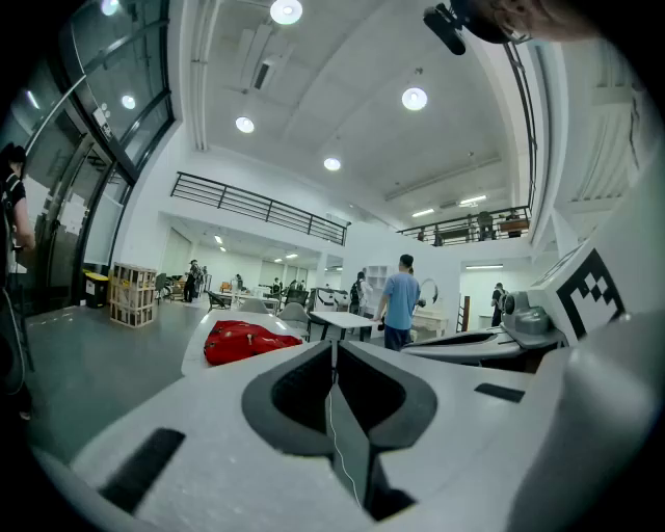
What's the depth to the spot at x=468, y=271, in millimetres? It's about 3589 mm away.
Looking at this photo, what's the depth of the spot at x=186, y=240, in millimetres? Close to 4238 mm.
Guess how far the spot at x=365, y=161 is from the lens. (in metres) Estimated at 4.587 m.
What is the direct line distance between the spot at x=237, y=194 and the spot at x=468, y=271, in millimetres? Close to 6936 mm.
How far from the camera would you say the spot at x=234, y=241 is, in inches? Close to 187.8 in.
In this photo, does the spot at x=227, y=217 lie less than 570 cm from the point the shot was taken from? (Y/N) Y
